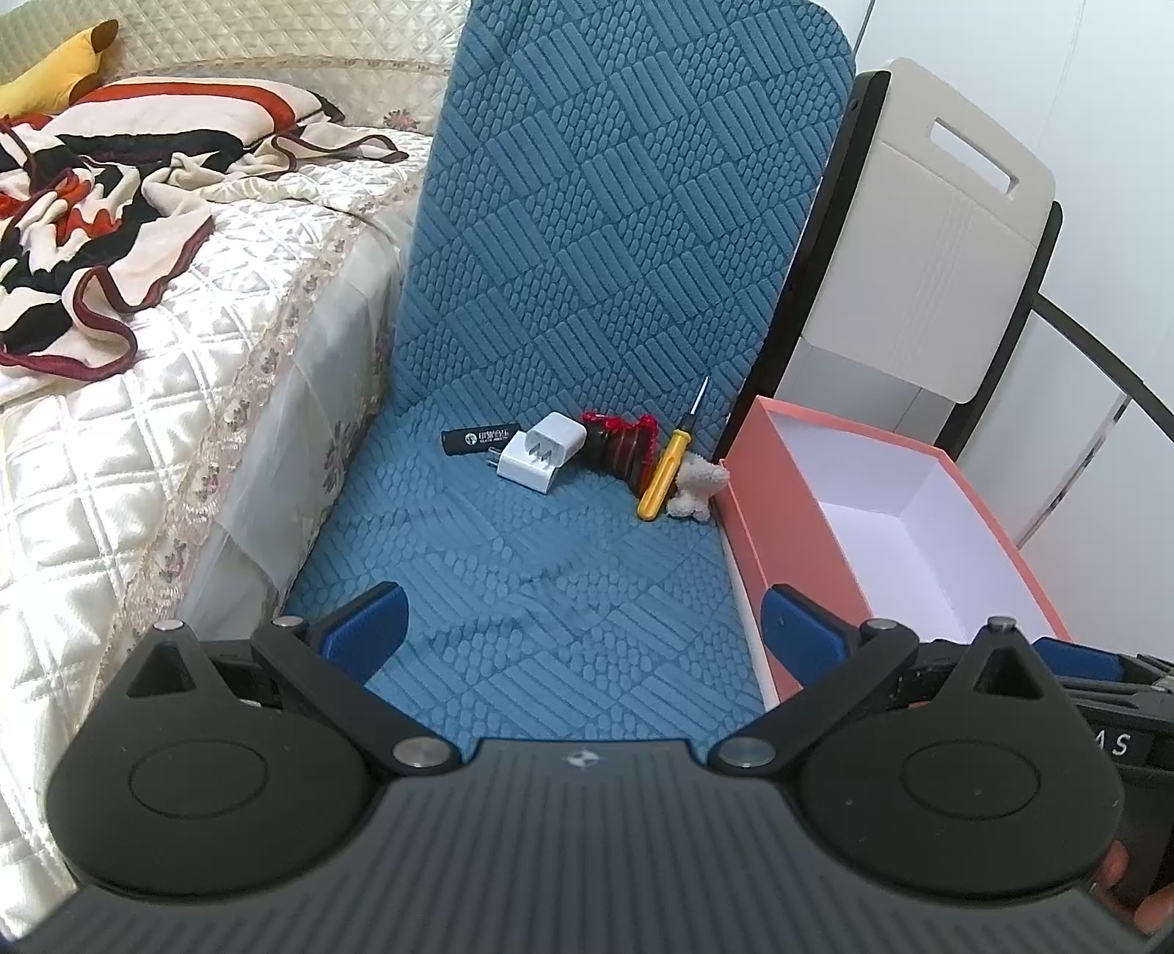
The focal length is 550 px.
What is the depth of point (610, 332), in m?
0.52
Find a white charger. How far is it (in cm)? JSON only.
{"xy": [539, 457], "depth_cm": 50.8}
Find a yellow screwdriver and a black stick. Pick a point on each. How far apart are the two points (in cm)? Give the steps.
Yellow screwdriver: at (664, 474), depth: about 52.3 cm
Black stick: at (477, 438), depth: about 53.3 cm
Difference across the image: about 18.5 cm
Depth difference = 53.3 - 52.3 = 1.0 cm
Total distance = sqrt(difference across the image^2 + depth difference^2) = sqrt(18.5^2 + 1.0^2) = 18.5 cm
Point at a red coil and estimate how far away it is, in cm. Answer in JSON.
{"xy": [621, 447], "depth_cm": 53.4}
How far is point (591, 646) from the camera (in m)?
0.39
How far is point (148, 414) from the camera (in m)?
0.23
